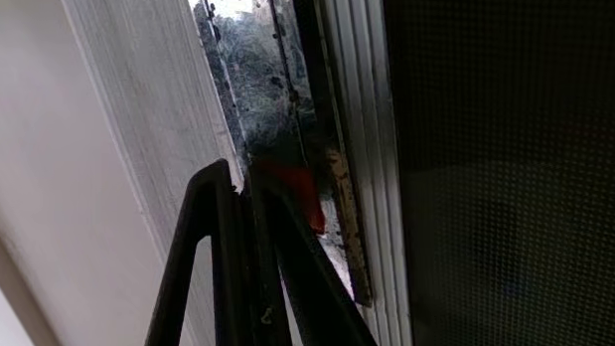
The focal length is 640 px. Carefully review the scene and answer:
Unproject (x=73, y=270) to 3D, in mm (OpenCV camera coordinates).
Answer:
(-289, 121, 758)

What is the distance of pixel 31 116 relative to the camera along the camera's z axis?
607 millimetres

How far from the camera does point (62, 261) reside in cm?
76.6

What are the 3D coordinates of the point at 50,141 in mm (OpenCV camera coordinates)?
(-258, -32, 617)

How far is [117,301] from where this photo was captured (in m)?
0.740

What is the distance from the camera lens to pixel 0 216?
79.5cm

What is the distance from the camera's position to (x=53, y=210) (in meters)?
0.697

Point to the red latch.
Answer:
(298, 194)

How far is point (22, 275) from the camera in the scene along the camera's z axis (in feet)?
2.882

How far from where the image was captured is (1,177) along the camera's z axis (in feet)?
2.373

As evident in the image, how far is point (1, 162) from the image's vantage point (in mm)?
702
